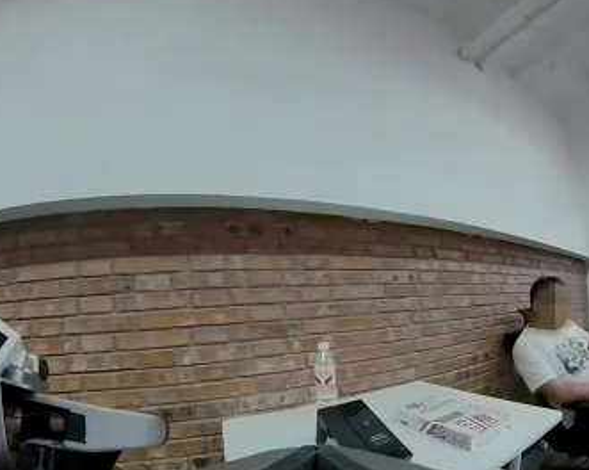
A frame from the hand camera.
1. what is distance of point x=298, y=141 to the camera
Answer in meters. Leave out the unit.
0.964
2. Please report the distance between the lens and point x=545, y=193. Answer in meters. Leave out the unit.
1.557
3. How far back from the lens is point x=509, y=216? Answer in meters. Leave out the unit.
1.275
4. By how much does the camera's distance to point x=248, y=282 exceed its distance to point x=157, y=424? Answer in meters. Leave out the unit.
0.731
